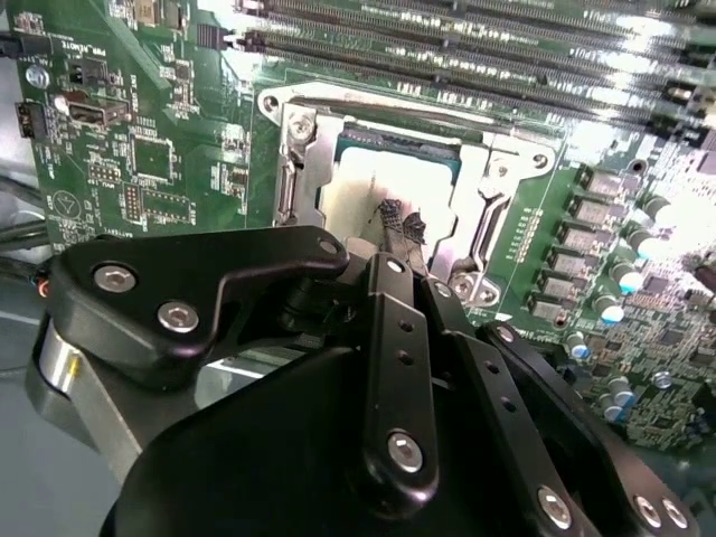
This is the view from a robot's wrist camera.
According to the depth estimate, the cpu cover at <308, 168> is 156 millimeters from the camera.
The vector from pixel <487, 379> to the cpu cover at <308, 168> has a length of 99 millimeters.
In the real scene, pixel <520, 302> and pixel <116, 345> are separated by 150 millimeters, point to point.
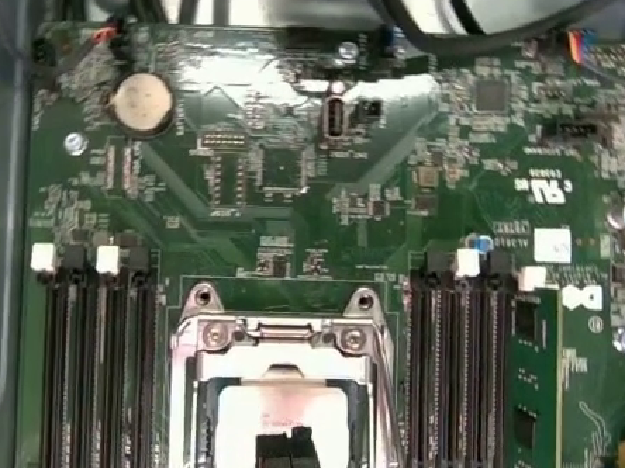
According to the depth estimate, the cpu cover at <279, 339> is 187 millimeters from the camera.
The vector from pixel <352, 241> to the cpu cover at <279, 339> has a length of 42 millimeters.
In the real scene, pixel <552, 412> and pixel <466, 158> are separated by 87 millimeters, point to point.
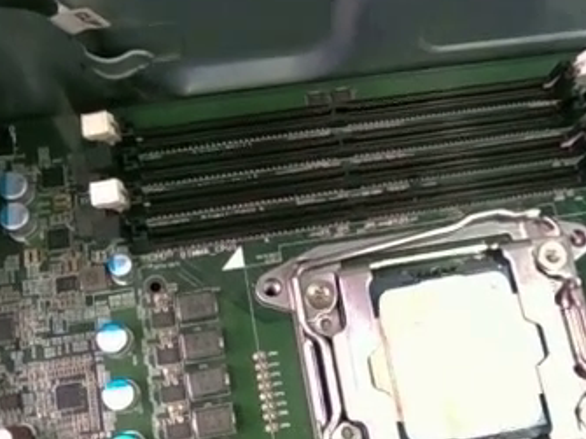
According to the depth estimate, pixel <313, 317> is 191 millimeters from the camera.
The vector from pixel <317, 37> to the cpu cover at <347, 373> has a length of 96 millimeters.
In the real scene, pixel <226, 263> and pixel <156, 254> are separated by 20 millimeters, point to point.
